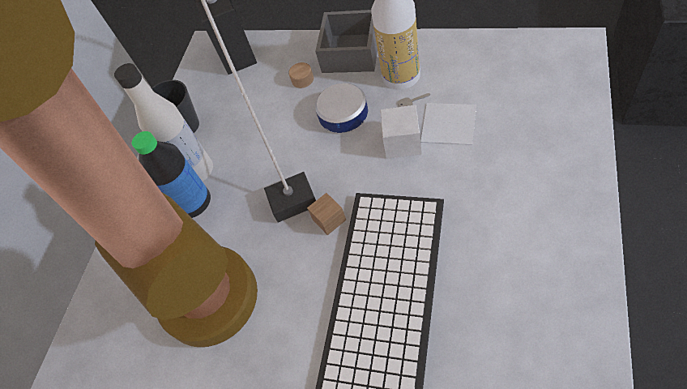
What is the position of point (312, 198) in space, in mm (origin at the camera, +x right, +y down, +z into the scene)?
(-46, 7, 798)

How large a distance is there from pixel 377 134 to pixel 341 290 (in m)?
0.277

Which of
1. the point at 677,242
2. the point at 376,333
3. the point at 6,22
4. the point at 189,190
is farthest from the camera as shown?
the point at 677,242

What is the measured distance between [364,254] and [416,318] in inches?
4.51

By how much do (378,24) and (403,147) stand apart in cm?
18.9

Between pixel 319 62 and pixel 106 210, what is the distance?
542mm

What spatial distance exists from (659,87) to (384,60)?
1241mm

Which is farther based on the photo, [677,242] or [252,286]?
[677,242]

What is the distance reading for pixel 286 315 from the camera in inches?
28.96

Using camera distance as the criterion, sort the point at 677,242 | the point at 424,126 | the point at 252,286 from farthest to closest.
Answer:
1. the point at 677,242
2. the point at 424,126
3. the point at 252,286

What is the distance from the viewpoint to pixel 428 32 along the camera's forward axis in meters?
0.974

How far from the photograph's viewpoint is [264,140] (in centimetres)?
76.6

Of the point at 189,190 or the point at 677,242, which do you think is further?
the point at 677,242

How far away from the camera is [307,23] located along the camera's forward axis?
7.996ft

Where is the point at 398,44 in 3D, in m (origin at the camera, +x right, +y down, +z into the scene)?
(0.086, -0.231, 0.830)

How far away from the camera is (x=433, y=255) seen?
72.8 centimetres

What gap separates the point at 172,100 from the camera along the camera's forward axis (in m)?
0.943

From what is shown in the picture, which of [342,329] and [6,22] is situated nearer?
[6,22]

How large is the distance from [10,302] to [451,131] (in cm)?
82.3

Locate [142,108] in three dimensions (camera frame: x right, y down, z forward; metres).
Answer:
(-0.279, -0.120, 0.746)

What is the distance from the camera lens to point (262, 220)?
82.4cm

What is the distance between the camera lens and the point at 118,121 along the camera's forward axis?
47.32 inches

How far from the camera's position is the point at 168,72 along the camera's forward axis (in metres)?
2.428
